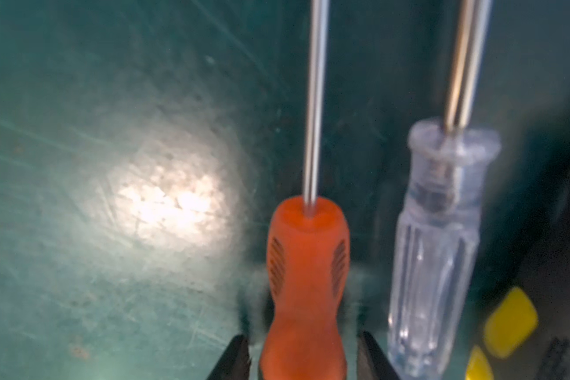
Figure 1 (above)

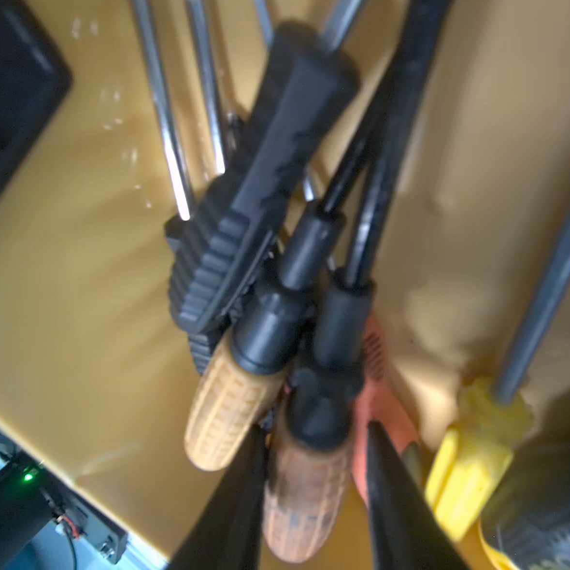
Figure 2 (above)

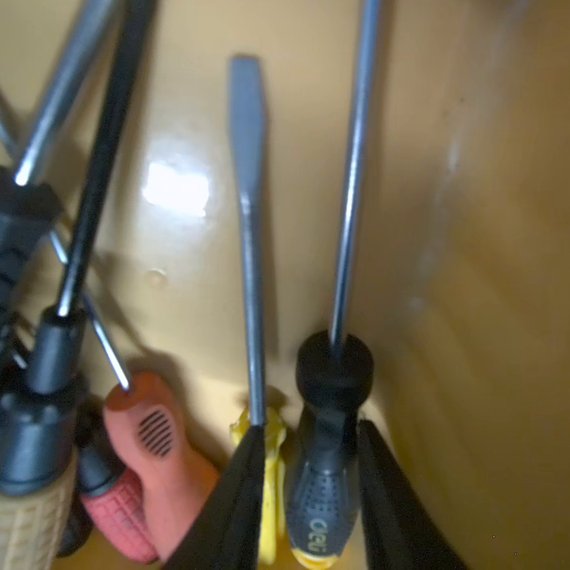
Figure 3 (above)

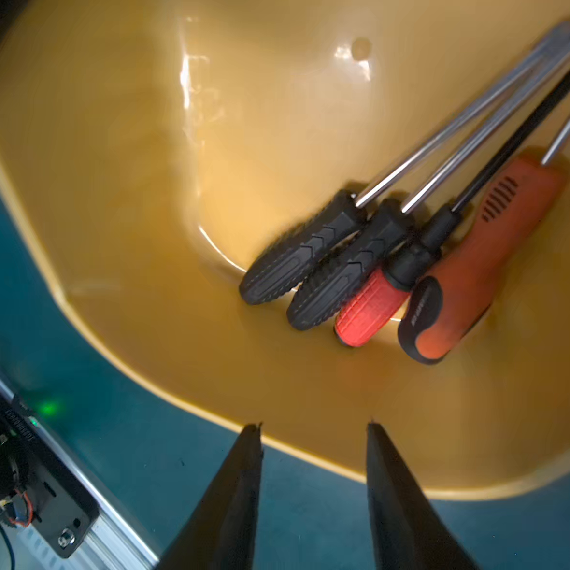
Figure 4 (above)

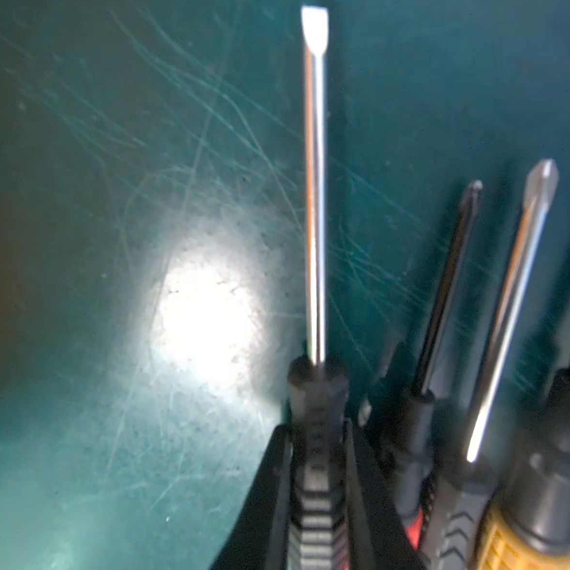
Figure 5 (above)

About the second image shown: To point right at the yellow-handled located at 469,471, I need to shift 5 centimetres right and 0 centimetres down.
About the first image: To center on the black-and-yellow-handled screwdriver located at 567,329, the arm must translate right.
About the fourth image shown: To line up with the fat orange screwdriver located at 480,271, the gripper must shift right.
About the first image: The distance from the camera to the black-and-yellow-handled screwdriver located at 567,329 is 6 centimetres.
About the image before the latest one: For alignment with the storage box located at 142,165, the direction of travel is left.
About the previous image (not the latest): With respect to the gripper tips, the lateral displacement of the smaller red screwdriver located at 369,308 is 3 centimetres right.
